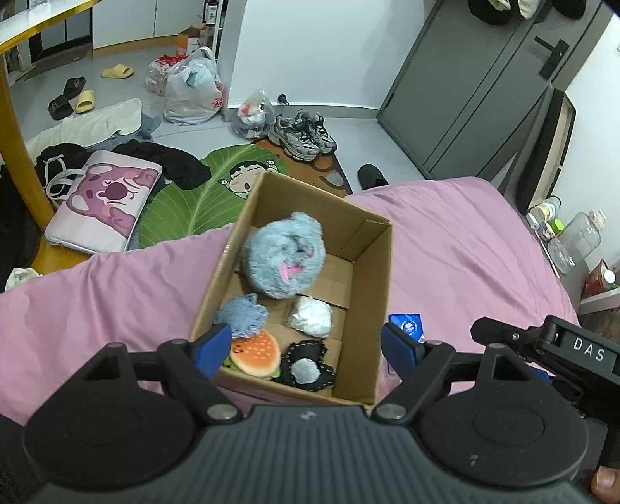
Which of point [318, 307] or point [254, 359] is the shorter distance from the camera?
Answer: Point [254, 359].
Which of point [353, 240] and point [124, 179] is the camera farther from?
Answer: Point [124, 179].
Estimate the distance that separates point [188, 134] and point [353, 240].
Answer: 1017 millimeters.
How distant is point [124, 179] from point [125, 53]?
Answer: 1451 millimeters.
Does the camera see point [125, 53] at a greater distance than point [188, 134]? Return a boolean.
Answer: True
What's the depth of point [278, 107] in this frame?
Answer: 1156 millimeters.
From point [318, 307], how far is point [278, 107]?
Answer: 1130 millimeters.
